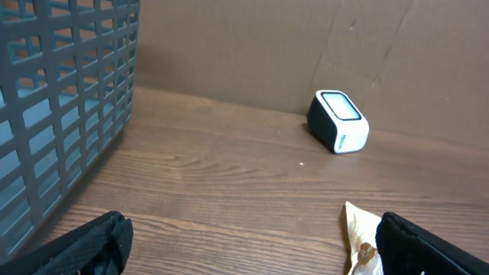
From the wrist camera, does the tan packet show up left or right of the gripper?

right

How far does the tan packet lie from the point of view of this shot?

~30 centimeters

